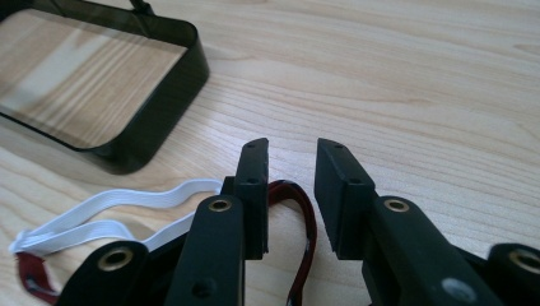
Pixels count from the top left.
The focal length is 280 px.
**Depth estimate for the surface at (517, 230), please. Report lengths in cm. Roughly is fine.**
12 cm

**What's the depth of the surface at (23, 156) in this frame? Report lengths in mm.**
170 mm

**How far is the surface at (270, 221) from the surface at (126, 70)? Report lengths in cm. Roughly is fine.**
14 cm

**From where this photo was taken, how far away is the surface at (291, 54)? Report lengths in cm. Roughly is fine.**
19 cm

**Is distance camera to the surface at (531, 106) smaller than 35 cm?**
yes

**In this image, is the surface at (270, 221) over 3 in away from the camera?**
yes

